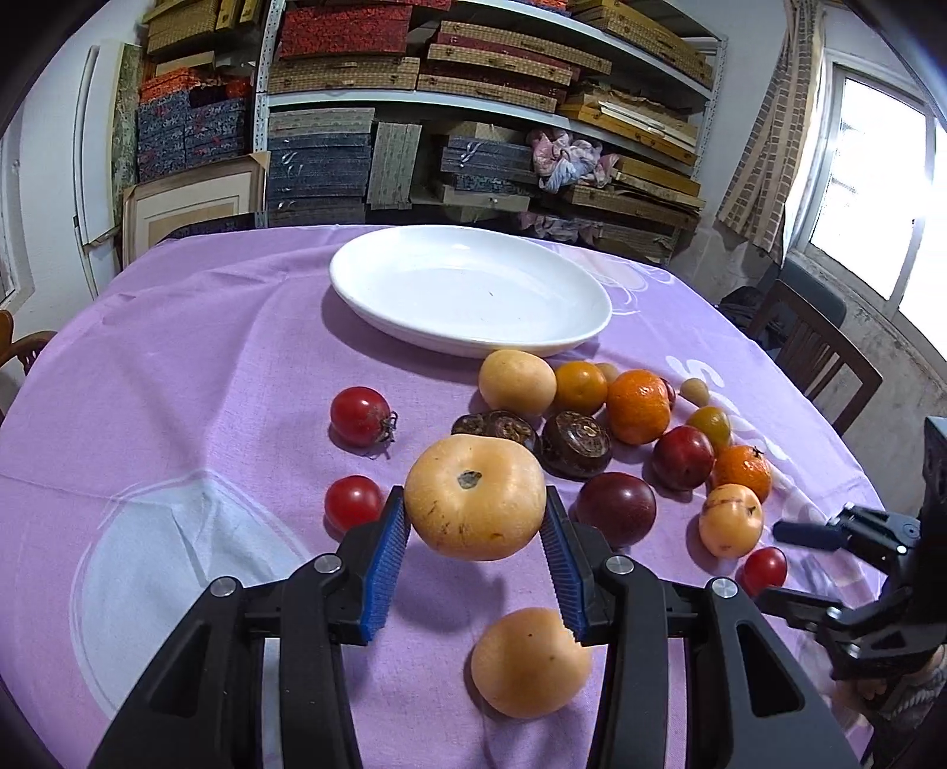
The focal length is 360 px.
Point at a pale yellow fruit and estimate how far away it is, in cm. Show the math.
Position in the image: (514, 380)
Edges: (479, 373), (556, 392)
Span in pixels = sqrt((556 - 479)^2 + (392 - 373)^2) = 79 px
Physical span ≈ 4.5 cm
Depth = focal length * physical span / span in pixels = 360 * 4.5 / 79 = 20.5 cm
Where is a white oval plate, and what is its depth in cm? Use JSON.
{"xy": [468, 292], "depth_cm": 33.5}
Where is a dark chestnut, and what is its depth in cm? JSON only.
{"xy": [573, 444], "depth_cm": 19.0}
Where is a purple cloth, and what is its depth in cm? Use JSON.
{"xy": [169, 455], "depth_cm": 15.4}
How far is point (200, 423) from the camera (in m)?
0.171
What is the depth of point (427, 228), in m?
0.386
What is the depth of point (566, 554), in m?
0.082
